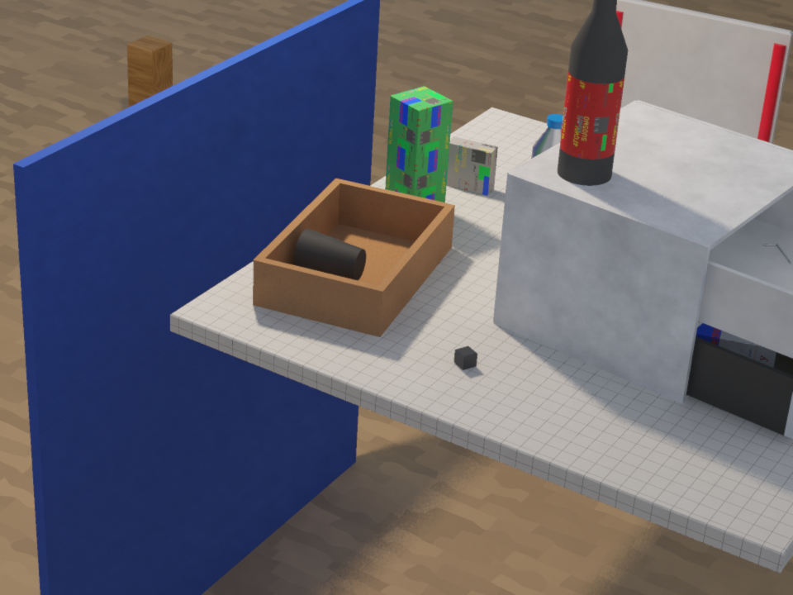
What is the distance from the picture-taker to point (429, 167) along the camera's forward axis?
2700 mm

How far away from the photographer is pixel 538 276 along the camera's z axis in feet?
7.84

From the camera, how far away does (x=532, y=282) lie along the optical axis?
2400mm

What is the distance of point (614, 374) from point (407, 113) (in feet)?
1.85

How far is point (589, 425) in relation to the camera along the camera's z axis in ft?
7.41

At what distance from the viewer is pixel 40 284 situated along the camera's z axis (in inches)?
102.13

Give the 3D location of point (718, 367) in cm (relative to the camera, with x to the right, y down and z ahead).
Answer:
(42.9, 9.3, 227.4)

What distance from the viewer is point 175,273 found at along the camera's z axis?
2900mm

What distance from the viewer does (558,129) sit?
105.87 inches

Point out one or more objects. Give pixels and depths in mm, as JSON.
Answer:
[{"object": "box", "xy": [472, 166], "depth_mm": 2821}]

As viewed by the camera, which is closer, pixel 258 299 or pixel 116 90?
pixel 258 299

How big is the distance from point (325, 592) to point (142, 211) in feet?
3.17

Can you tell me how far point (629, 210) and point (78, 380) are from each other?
0.98m

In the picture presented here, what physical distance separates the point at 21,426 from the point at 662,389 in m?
1.89

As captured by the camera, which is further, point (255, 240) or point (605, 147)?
point (255, 240)

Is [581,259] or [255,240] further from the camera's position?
[255,240]

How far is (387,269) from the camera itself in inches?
101.98

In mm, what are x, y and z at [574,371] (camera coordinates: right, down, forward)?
(247, 103, 2374)
